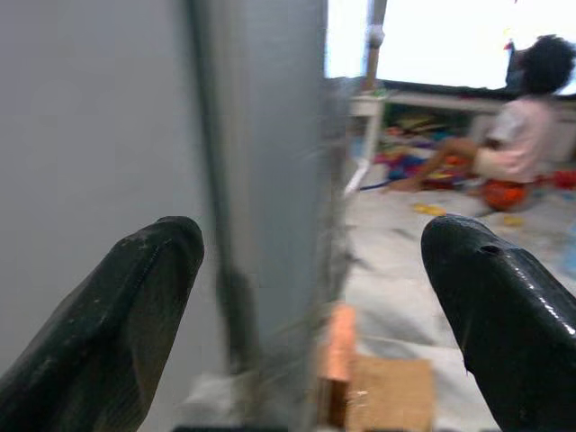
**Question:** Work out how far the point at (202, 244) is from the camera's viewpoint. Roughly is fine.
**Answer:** 10 centimeters.

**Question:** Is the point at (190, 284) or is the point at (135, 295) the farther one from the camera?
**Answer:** The point at (190, 284).

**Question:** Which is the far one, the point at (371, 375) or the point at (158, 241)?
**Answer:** The point at (371, 375).

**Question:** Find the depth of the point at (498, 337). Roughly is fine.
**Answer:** 7 centimeters.

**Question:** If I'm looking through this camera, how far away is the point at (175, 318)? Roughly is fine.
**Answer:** 9 centimeters.

